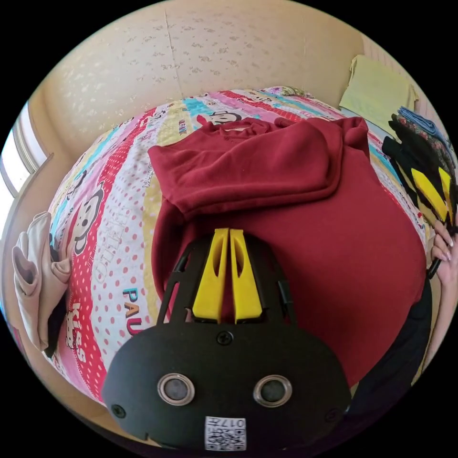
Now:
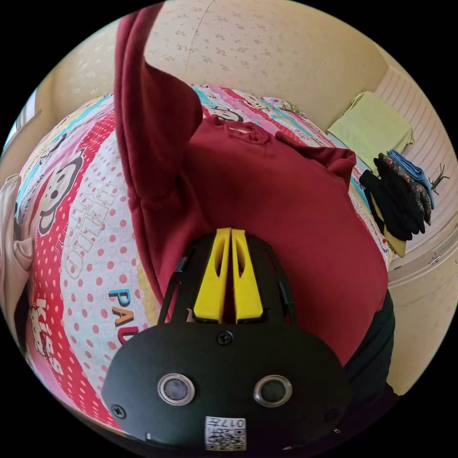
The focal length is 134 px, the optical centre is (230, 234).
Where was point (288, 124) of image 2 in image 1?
[293, 108]
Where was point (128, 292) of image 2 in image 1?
[136, 290]
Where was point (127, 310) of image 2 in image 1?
[134, 304]
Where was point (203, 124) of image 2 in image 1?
[199, 134]
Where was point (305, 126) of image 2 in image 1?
[312, 106]
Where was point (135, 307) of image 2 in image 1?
[141, 302]
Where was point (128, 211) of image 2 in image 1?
[138, 226]
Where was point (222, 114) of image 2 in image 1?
[219, 119]
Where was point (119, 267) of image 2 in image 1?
[131, 271]
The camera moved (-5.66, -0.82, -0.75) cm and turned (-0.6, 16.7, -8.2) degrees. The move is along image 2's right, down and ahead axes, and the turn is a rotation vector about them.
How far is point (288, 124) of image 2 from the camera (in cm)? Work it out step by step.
Same point in image 1: (293, 108)
Lens distortion: too large to triangulate
Depth by eye ≈ 57.1 cm
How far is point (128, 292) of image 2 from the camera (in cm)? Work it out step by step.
Same point in image 1: (136, 290)
Lens distortion: too large to triangulate
Depth by eye ≈ 9.9 cm
